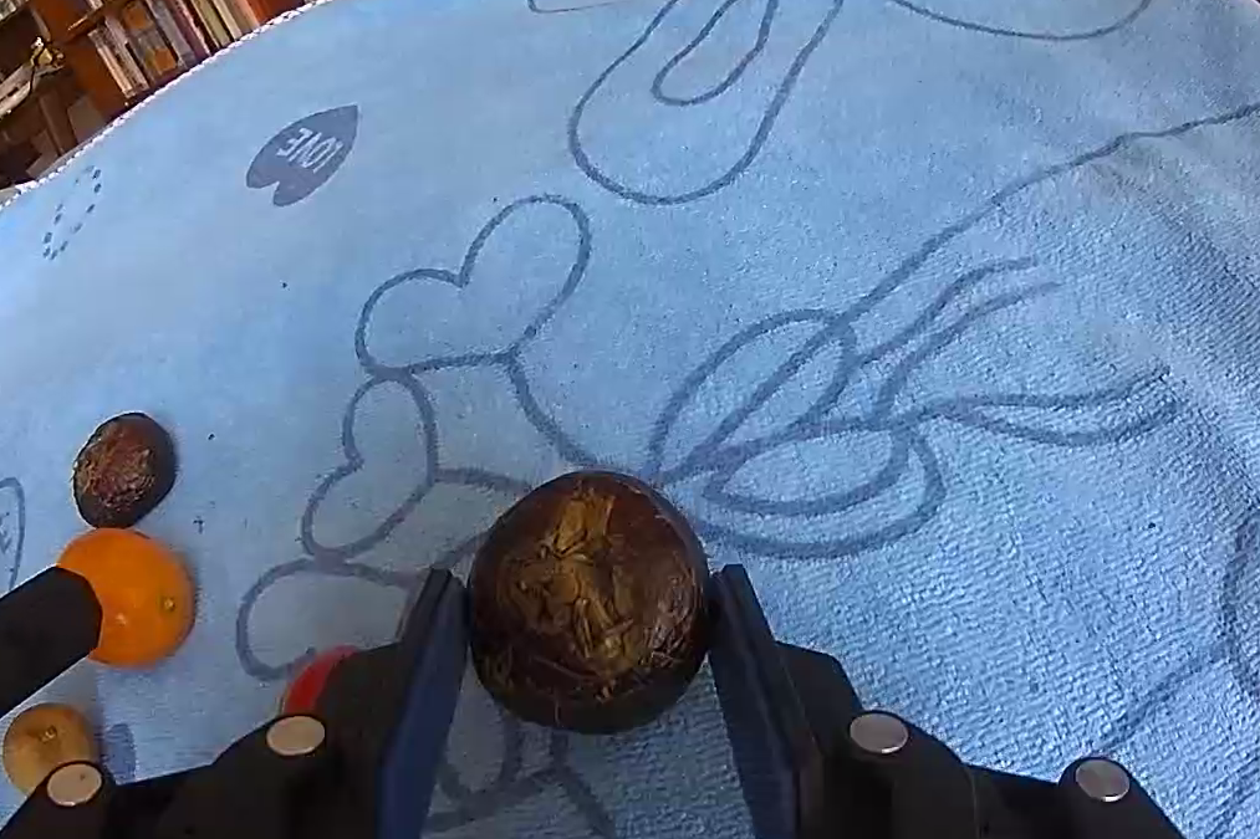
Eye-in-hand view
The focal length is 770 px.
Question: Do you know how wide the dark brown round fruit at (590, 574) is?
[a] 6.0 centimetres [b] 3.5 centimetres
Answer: [b]

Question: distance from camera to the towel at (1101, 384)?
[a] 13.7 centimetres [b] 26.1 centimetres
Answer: [a]

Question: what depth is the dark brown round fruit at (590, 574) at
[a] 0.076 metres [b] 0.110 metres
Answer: [b]

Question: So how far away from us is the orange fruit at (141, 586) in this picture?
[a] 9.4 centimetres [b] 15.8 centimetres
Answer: [b]

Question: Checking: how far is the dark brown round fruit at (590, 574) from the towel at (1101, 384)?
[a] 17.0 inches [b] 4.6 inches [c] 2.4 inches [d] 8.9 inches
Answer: [b]

